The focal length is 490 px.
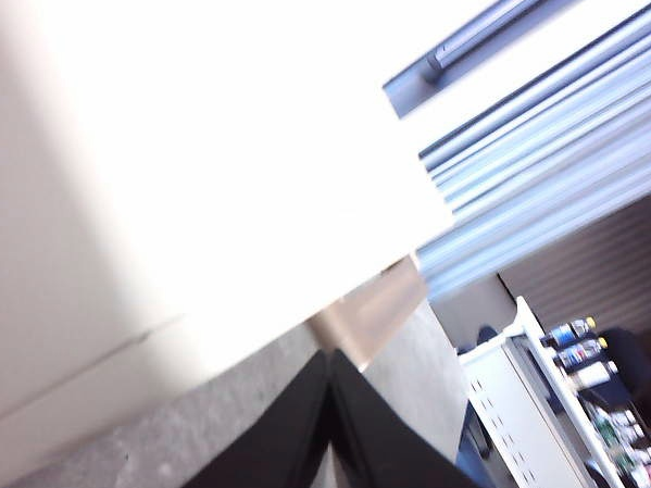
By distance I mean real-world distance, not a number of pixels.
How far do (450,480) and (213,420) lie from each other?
0.335m

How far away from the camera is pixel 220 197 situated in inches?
5.74

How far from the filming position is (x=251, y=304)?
14.3 centimetres

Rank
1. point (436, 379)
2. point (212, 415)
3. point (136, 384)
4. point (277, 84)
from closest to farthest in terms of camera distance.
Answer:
point (136, 384) < point (277, 84) < point (212, 415) < point (436, 379)

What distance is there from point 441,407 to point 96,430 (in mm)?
718

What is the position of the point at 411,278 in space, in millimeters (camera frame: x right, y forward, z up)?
(45, 257, -18)

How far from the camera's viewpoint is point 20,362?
0.143m

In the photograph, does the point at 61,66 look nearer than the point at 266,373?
Yes

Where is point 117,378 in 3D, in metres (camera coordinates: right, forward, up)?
(-0.058, 0.138, -0.038)

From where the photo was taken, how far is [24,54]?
14.2 cm

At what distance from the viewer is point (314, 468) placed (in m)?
0.097

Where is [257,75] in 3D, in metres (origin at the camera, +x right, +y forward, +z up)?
(-0.024, 0.177, 0.060)

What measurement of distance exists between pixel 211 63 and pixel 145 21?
2.2 centimetres

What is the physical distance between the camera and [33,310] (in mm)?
144

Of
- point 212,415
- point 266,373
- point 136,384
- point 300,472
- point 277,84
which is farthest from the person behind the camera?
point 266,373

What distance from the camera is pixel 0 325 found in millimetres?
146

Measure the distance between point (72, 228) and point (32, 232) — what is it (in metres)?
0.013

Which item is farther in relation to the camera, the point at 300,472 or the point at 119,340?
the point at 119,340

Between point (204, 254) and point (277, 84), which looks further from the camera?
point (277, 84)

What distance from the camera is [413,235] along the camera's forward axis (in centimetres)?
25.4

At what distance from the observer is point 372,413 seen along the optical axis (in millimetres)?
87

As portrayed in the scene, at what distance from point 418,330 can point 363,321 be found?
0.728 m

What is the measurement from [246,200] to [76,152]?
0.161 feet
